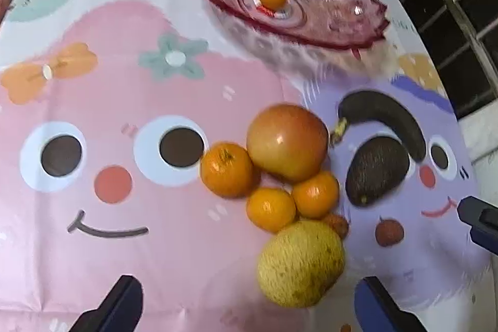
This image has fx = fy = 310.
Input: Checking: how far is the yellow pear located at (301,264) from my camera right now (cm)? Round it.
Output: 21
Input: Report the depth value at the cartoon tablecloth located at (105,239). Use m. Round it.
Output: 0.23
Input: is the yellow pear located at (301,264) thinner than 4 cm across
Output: nope
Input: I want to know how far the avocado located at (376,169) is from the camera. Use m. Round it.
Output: 0.27
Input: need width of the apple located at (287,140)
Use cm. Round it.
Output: 7
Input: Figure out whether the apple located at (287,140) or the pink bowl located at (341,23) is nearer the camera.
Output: apple
